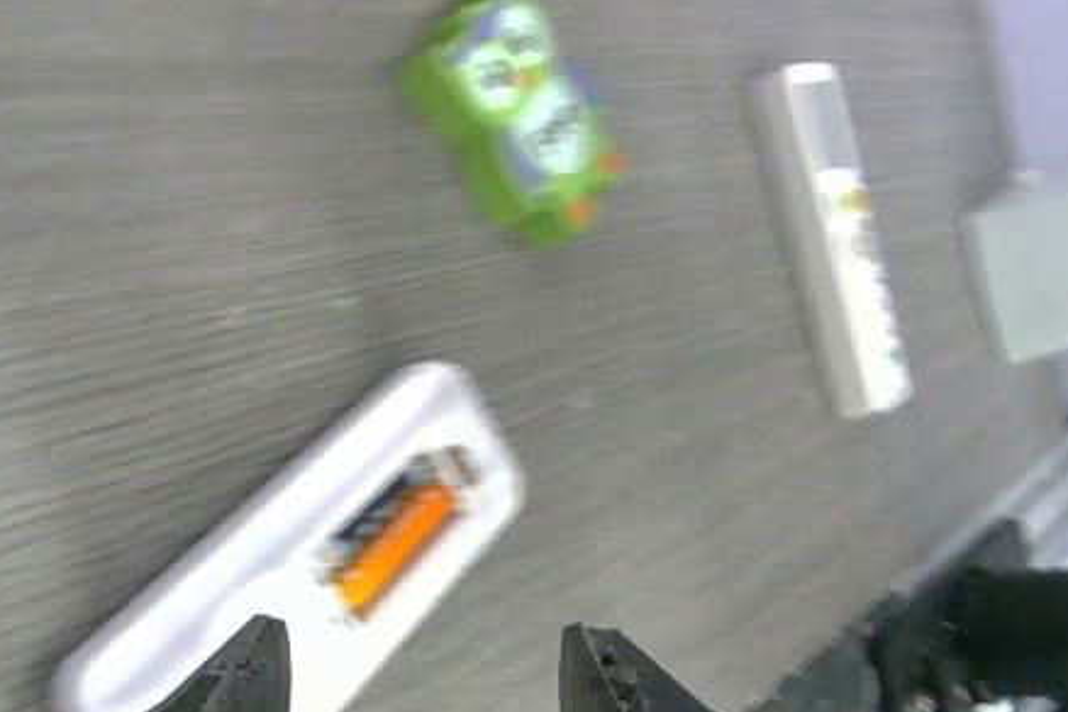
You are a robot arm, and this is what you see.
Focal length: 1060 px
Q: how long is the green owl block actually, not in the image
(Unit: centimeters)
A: 7.1 centimeters
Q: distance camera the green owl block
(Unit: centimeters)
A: 29.7 centimeters
